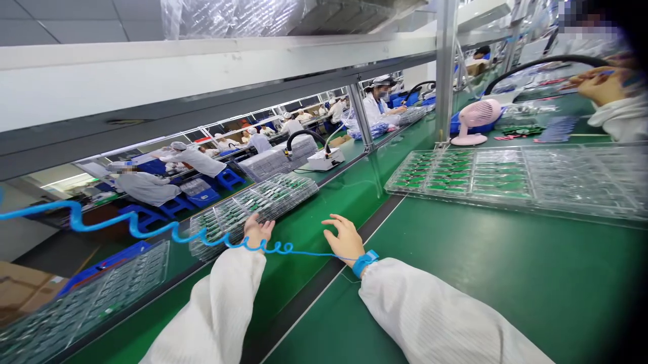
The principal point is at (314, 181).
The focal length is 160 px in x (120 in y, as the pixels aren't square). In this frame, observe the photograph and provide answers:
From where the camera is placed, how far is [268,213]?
0.588 metres

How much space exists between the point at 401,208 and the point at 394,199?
0.055 meters

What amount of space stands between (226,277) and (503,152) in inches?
34.23

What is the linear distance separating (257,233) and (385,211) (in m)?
0.358

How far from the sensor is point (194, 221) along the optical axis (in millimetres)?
698

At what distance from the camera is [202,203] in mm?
3316

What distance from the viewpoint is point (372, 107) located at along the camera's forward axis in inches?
71.29

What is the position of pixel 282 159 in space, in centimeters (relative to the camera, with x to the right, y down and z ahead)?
(-42.6, -39.6, 211.9)

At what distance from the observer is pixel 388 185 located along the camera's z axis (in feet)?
1.721

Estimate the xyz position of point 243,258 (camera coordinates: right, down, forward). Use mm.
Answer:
(-138, 197, 305)

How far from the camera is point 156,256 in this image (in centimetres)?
65.3

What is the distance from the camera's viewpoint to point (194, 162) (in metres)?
3.362

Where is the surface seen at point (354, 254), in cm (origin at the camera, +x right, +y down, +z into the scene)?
(8.1, 19.6, 32.1)

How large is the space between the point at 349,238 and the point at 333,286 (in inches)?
4.96

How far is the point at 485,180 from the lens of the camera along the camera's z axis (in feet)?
1.400

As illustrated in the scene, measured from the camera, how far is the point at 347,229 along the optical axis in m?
0.362
